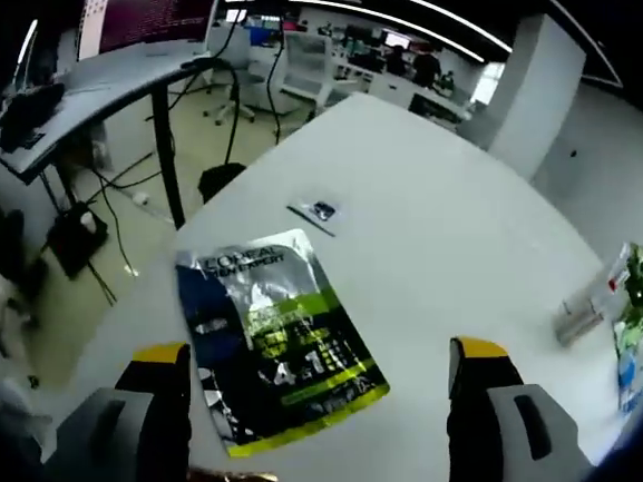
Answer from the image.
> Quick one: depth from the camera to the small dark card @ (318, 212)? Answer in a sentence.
The camera sees the small dark card @ (318, 212) at a depth of 24.8 centimeters.
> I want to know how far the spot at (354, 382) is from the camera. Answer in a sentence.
The camera sees the spot at (354, 382) at a depth of 14.0 centimeters.
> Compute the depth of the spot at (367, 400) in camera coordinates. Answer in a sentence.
The camera is separated from the spot at (367, 400) by 13.3 centimeters.
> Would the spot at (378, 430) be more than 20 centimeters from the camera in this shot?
No
